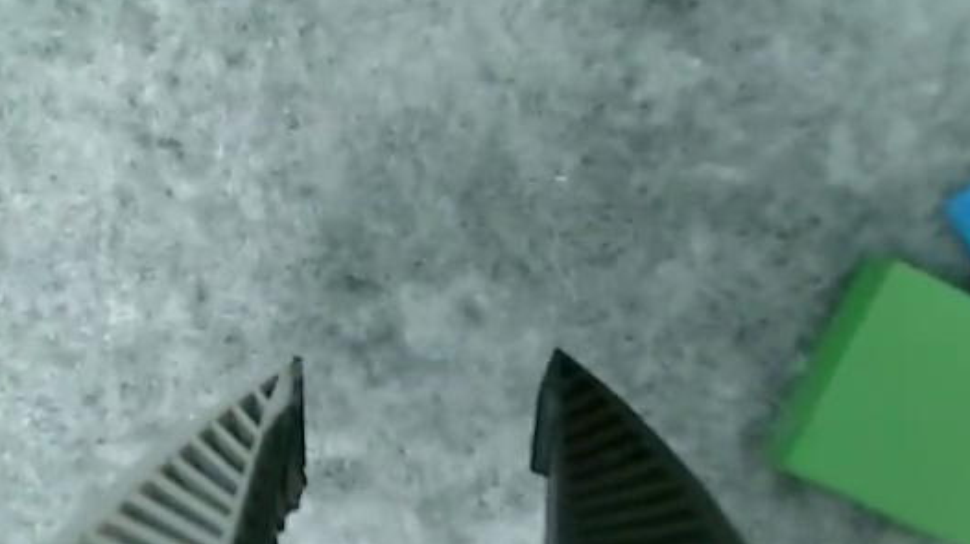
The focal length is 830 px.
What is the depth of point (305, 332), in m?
0.13
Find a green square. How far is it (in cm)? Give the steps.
Position in the image: (882, 425)
Opposite edges: (873, 508), (968, 296)
Size in the image = sqrt((968 - 873)^2 + (508 - 296)^2) = 232 px
Actual size: about 3.3 cm
Distance = focal length * actual size / size in the image = 830 * 3.3 / 232 = 11.8 cm
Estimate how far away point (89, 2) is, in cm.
12.1
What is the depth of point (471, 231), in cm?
12.5
